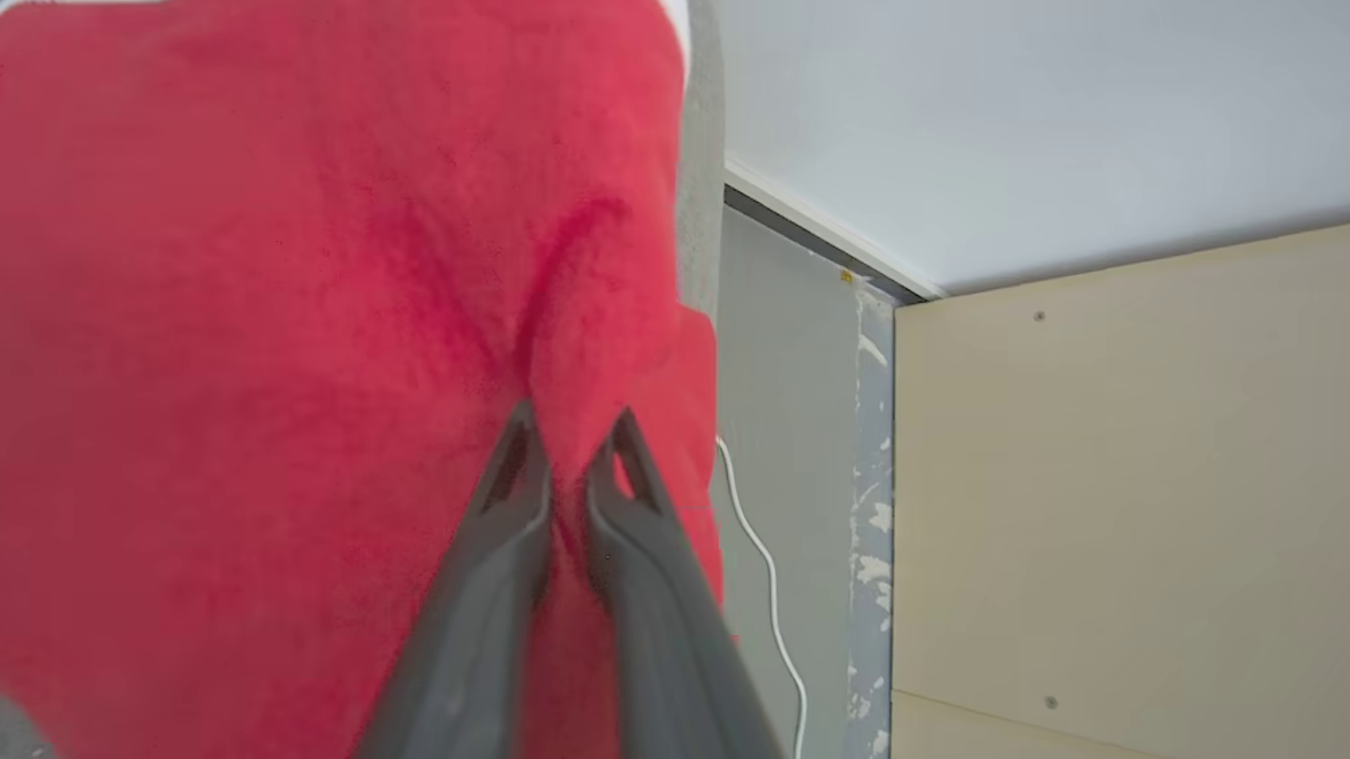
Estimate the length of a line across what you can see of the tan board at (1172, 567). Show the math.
Real span ≈ 57.0 cm
Opposite edges: (1172, 260), (1172, 756)
Span in pixels = 756 − 260 = 496 px
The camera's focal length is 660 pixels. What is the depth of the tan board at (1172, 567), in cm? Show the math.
Distance from the camera = focal length × real span / span in pixels = 660 × 57.0 / 496 = 75.8 cm
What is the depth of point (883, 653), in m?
0.966
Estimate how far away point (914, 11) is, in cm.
52.3
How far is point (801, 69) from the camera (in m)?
0.600
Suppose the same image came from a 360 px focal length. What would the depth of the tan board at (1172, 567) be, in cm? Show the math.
Distance from the camera = focal length × real span / span in pixels = 360 × 57.0 / 496 = 41.4 cm
